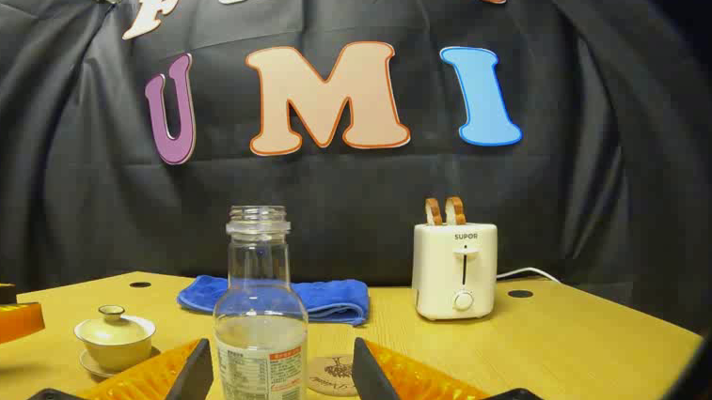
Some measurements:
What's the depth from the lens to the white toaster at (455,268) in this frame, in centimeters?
37.0 cm.
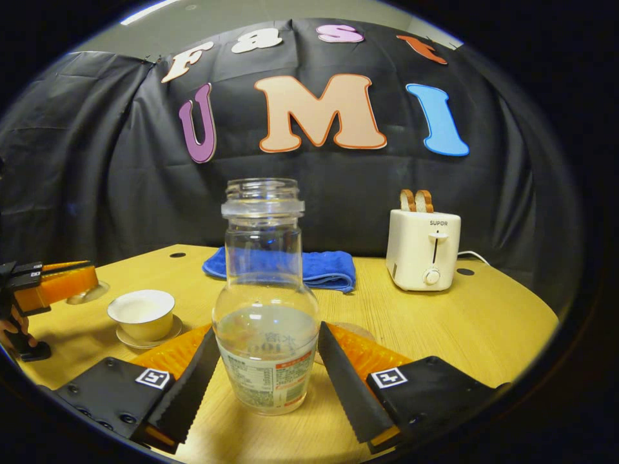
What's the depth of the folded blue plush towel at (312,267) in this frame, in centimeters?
38.6 cm.
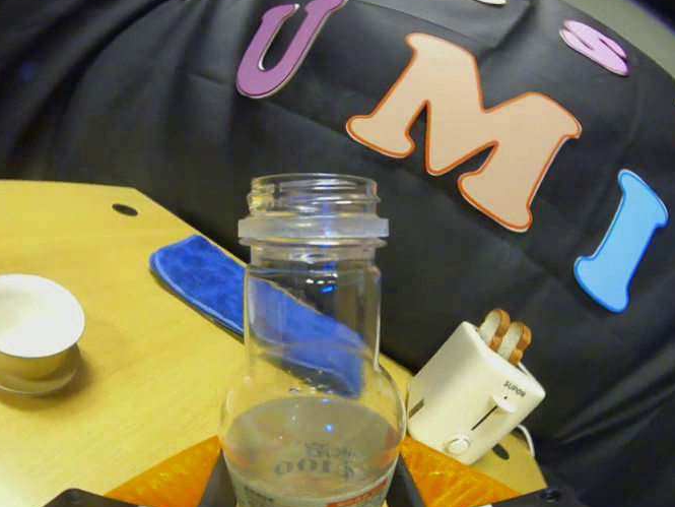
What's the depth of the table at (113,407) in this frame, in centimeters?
16.0 cm.
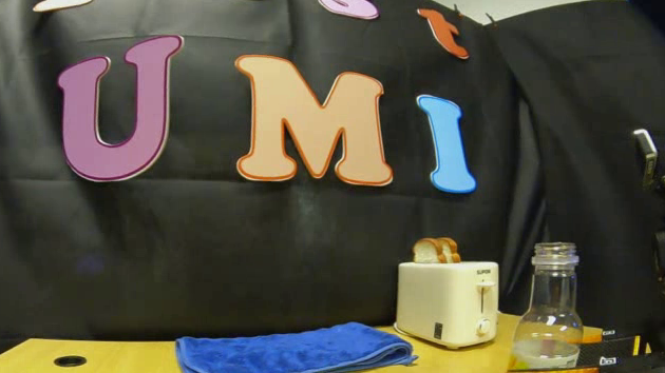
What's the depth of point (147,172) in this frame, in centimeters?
56.6 cm.
